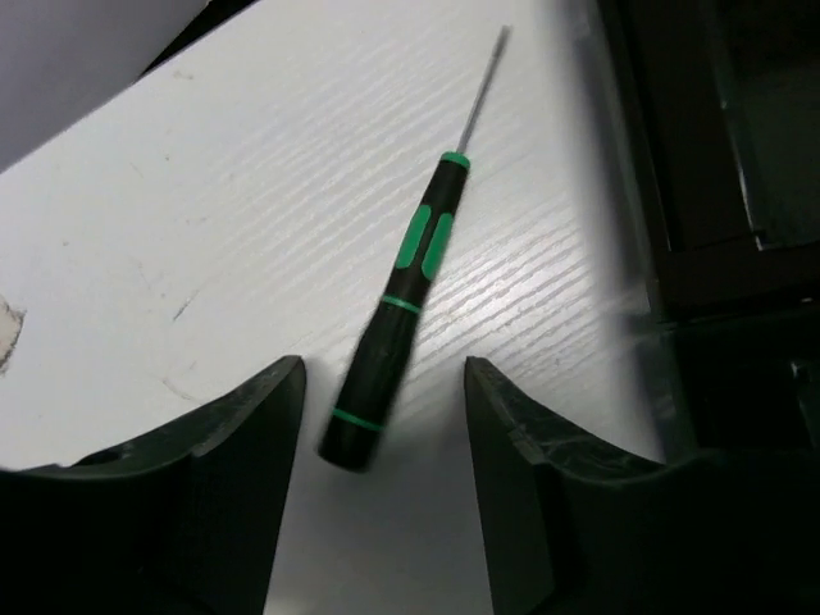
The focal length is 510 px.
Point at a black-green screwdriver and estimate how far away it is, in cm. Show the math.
Location: (379, 361)
Opposite edges: (340, 466), (509, 29)
Span in the image = sqrt((509 - 340)^2 + (466 - 29)^2) = 469 px
True span: about 14.8 cm
Depth = focal length * true span / span in the image = 510 * 14.8 / 469 = 16.1 cm
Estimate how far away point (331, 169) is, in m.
0.164
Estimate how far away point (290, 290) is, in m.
0.160
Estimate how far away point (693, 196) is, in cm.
11.4
